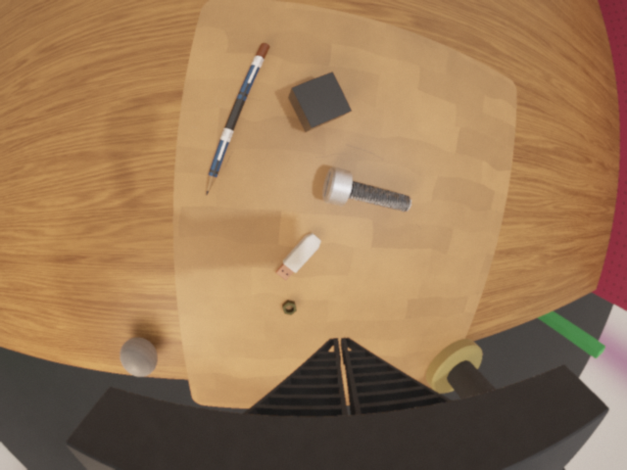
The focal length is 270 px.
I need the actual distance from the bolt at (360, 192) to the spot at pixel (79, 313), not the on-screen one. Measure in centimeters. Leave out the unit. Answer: 33.1
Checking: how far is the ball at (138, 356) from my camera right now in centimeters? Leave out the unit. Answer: 21.2
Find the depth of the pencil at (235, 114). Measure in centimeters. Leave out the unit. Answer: 19.9
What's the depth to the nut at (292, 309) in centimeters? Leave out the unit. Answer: 25.9
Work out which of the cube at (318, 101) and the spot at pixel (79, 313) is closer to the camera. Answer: cube at (318, 101)
